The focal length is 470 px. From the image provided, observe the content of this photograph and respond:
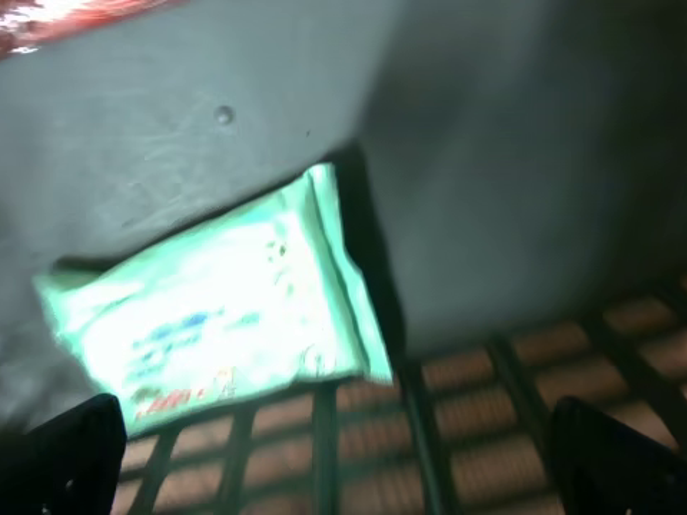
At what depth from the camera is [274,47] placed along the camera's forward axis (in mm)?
161

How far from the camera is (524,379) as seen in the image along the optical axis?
0.17 meters

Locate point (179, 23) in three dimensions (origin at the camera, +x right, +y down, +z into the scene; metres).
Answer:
(-0.057, -0.081, 0.158)

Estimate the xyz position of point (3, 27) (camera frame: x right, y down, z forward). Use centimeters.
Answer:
(-11.0, -7.4, 14.6)

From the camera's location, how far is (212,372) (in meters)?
0.18

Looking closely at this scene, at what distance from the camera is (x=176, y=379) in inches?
7.22

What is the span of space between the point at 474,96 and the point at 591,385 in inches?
4.24

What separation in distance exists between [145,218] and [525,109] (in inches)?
5.85

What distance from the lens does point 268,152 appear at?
6.78 inches

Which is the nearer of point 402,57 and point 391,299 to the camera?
point 402,57

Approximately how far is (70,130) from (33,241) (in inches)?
1.97

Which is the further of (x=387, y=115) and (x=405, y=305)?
(x=405, y=305)

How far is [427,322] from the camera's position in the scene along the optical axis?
0.633 feet

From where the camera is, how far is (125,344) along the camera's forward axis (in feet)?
0.58

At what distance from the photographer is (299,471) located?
0.16 metres

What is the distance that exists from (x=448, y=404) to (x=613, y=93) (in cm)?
12.5

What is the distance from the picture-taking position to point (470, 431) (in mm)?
159

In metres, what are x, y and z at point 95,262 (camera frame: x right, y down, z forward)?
(-0.102, 0.002, 0.188)

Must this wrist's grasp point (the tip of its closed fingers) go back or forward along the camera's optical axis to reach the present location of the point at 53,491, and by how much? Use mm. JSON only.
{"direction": "back", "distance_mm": 20}

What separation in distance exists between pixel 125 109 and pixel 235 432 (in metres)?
0.13

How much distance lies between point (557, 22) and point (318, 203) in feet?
0.33

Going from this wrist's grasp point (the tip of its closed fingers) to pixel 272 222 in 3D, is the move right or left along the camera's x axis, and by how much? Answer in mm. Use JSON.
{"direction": "left", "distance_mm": 22}

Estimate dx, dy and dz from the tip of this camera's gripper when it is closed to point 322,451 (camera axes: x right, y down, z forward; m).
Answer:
(-0.004, 0.037, 0.073)

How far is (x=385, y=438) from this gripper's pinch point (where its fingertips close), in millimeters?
79
